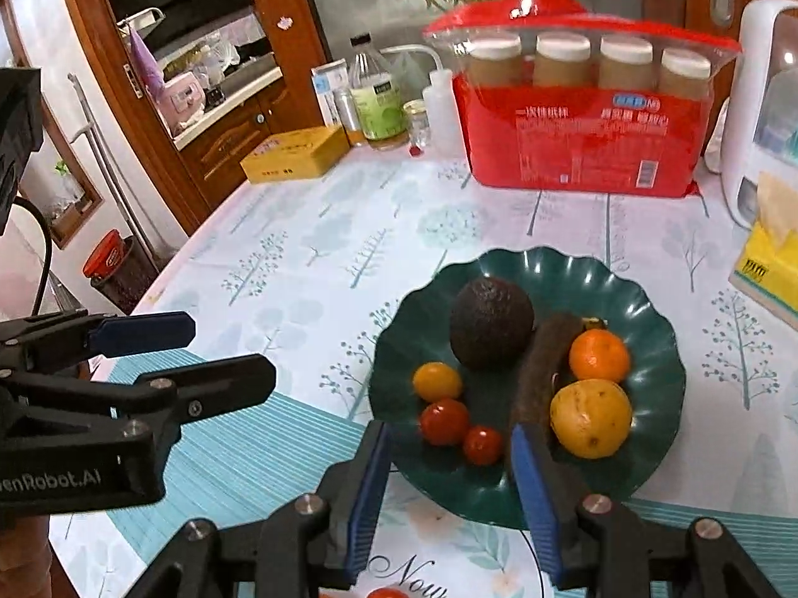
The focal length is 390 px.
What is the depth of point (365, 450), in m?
0.101
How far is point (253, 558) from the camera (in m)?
0.062
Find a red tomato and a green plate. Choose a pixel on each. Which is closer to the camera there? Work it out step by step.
Red tomato: pixel (447, 418), depth: about 25.5 cm
Green plate: pixel (560, 281), depth: about 32.8 cm
Compare the depths: 25.5 < 32.8
Closer to the camera: red tomato
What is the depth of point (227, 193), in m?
1.244
